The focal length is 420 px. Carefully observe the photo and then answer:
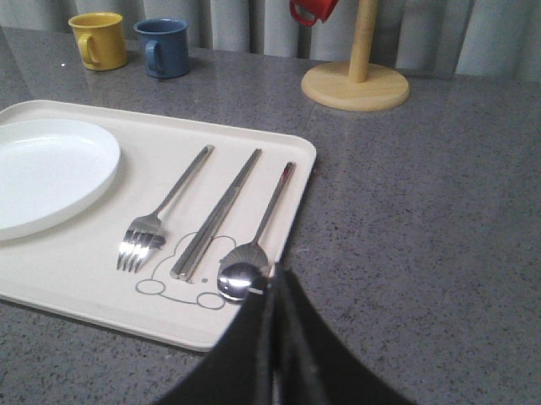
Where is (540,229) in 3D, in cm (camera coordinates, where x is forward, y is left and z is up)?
(35.7, -23.2, -3.1)

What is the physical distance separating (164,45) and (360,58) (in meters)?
0.270

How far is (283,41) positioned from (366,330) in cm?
54.2

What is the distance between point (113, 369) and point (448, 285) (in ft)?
0.771

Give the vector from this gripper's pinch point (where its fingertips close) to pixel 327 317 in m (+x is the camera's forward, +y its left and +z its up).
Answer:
(0.167, -0.038, -0.053)

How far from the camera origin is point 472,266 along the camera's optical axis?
32.3cm

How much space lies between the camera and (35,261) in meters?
0.321

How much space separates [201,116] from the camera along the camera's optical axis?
0.517m

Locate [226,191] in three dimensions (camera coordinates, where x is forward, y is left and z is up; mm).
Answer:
(389, 38, 1)

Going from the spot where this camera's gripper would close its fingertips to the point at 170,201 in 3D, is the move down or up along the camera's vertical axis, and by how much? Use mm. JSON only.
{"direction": "up", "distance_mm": 24}

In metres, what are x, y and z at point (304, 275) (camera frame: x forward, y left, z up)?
(0.314, -0.028, -0.063)

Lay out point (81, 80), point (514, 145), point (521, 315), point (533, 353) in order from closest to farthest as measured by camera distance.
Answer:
point (533, 353) → point (521, 315) → point (514, 145) → point (81, 80)

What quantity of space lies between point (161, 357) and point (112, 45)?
511mm

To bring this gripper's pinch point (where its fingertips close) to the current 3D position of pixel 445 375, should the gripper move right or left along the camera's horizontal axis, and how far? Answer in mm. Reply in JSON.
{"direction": "right", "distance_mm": 103}

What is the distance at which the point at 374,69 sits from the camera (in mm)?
612

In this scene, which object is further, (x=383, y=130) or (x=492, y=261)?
(x=383, y=130)

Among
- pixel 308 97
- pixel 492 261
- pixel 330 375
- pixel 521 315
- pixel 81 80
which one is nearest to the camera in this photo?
pixel 330 375

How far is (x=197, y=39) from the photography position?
0.736m

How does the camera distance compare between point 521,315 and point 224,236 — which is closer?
point 521,315

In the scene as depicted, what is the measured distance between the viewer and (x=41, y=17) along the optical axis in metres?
0.791

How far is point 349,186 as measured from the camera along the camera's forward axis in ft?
1.326

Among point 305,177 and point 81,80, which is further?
point 81,80

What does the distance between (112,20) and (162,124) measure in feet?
0.878

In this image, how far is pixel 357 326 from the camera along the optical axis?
0.278m

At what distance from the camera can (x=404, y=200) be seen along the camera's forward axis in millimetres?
388

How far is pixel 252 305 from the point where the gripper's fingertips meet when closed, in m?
0.024

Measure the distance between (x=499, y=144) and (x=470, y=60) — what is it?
8.41 inches
